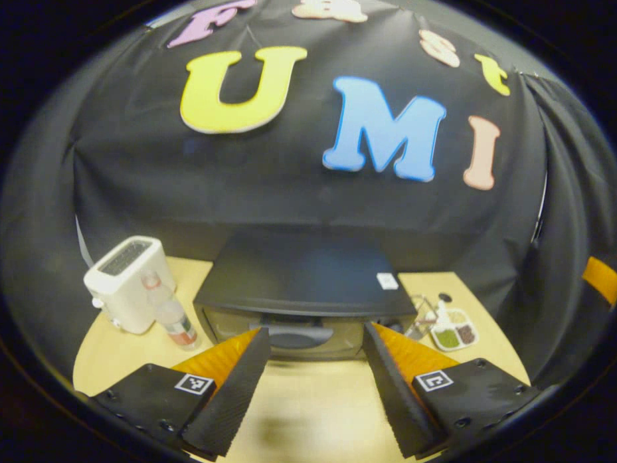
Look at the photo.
How much farther the spot at x=386, y=175 is than the spot at x=182, y=321 from the camera: 265 mm.
Taking the spot at x=479, y=327 as the reference, the spot at x=465, y=248 is farther away by 287 mm.
The distance from the camera to the spot at x=373, y=93 comes out to 463 mm.
The distance from the camera to the spot at x=350, y=92 comes out to 463 mm.
